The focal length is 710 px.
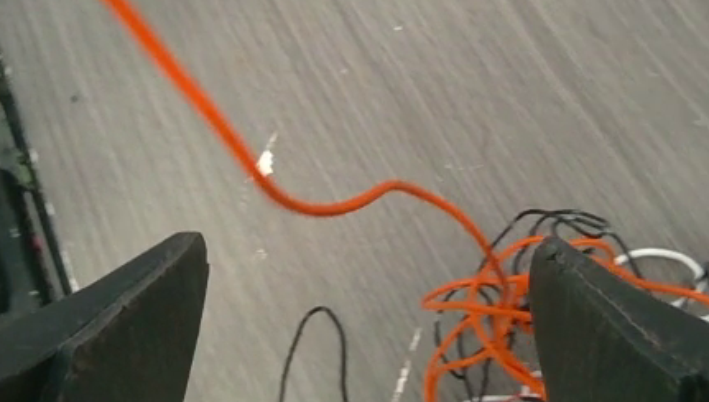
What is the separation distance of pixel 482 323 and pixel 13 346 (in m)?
0.20

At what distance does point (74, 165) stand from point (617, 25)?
0.25m

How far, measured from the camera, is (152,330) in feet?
0.39

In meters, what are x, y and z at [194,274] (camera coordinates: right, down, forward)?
(-0.032, 0.015, 0.145)

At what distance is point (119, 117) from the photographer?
0.33 metres

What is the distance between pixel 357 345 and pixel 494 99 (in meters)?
0.11

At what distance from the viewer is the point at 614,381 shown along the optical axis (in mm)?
99

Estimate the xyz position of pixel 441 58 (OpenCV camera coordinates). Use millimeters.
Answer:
(37, -61, 300)

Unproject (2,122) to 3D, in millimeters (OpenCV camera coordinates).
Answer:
(-172, -38, 350)

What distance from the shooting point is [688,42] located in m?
0.28

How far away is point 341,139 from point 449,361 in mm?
101

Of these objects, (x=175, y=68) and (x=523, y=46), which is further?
(x=175, y=68)

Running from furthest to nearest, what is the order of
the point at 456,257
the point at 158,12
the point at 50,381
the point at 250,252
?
1. the point at 158,12
2. the point at 250,252
3. the point at 456,257
4. the point at 50,381

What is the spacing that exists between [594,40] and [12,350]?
0.26m

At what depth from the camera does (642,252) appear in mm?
259

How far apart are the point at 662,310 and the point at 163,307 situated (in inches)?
3.16

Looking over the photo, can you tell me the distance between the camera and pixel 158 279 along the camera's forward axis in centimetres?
12.1

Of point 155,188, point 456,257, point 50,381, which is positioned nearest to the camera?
point 50,381

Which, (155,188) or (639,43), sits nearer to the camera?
(639,43)

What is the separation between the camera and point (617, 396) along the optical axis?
0.317 feet

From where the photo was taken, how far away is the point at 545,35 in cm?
29.1

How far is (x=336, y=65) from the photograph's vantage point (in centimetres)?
31.2

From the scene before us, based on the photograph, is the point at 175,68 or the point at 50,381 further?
the point at 175,68
